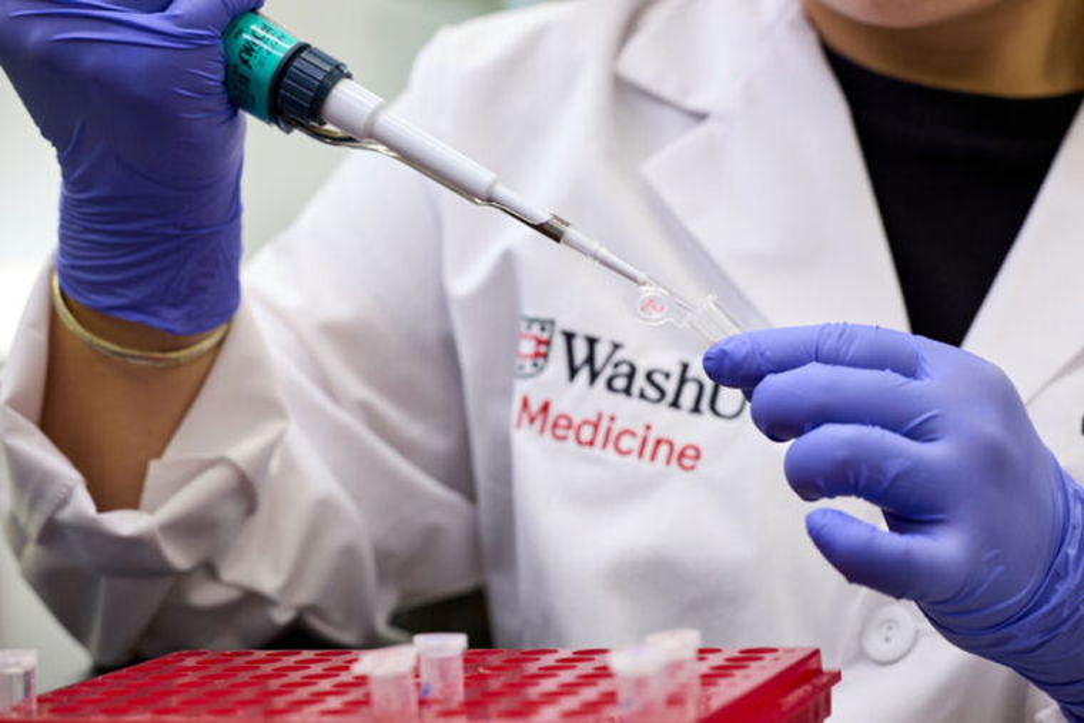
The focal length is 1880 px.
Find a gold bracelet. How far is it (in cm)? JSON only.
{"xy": [133, 352], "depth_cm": 69.7}
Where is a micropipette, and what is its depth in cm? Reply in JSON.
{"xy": [370, 124], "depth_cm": 60.3}
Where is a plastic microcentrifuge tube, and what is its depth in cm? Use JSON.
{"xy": [685, 314], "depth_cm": 63.4}
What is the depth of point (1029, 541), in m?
0.566
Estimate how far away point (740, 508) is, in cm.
72.9
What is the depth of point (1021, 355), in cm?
70.8
